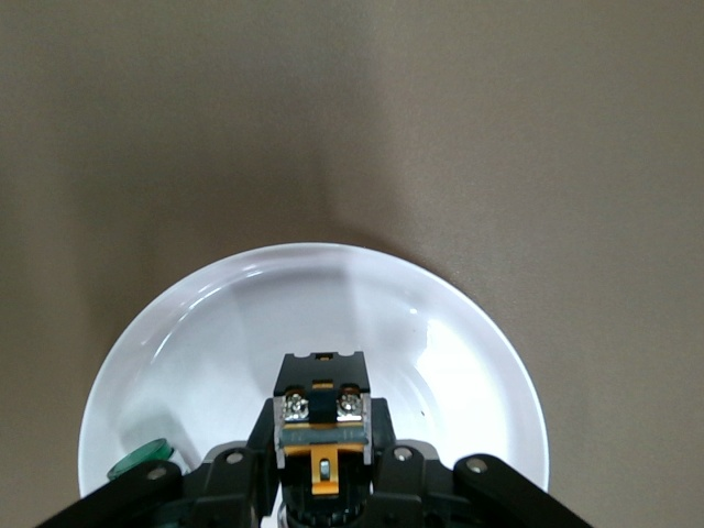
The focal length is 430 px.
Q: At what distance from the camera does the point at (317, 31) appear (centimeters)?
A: 16.7 cm.
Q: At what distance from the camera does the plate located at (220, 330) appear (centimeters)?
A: 17.4 cm.
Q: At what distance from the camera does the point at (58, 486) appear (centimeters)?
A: 18.4 cm.
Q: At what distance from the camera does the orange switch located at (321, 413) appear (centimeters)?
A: 12.1 cm.
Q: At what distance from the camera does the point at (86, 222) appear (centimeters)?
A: 17.3 cm.
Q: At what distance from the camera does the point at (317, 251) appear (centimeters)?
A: 16.0 cm.
